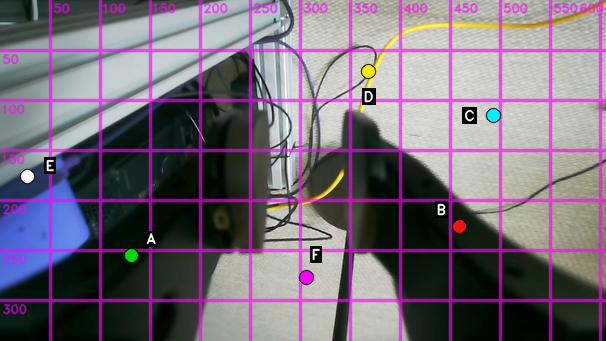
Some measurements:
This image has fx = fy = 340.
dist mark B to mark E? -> About 192 millimeters apart.
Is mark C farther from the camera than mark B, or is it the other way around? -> Probably mark C.
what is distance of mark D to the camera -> I'd say 631 millimeters.
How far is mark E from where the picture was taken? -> 164 millimeters or so.
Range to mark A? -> About 61 millimeters from the camera.
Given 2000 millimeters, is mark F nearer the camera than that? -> Yes
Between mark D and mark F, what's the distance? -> It's about 610 millimeters.
